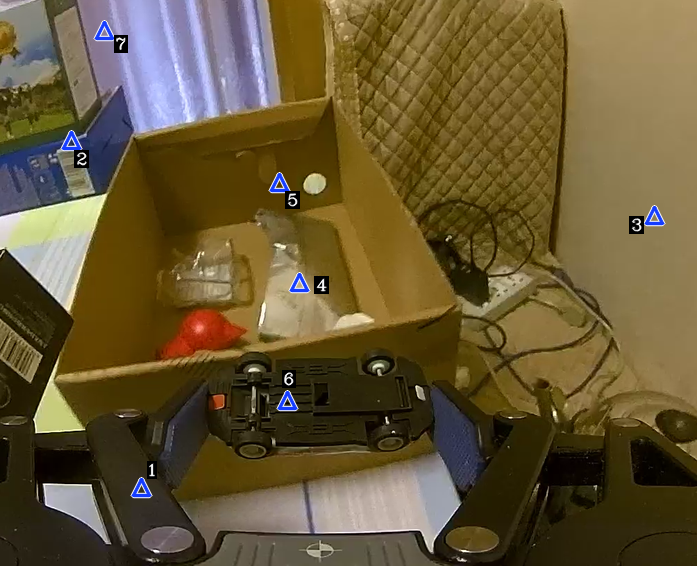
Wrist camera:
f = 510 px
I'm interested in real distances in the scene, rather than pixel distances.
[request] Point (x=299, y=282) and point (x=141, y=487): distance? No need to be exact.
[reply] That's roughly 34 cm.
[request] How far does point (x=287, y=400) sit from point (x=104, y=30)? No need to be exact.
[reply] It's about 169 cm.
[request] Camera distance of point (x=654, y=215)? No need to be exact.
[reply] I'd estimate 69 cm.
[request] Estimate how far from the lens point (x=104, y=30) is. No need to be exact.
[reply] Estimated at 139 cm.
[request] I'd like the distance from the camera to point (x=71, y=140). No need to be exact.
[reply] 61 cm or so.
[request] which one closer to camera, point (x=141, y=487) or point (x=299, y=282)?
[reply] Point (x=141, y=487) is the nearer one.
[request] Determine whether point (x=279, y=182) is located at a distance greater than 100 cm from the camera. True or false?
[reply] False
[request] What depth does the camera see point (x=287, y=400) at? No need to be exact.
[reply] Estimated at 14 cm.
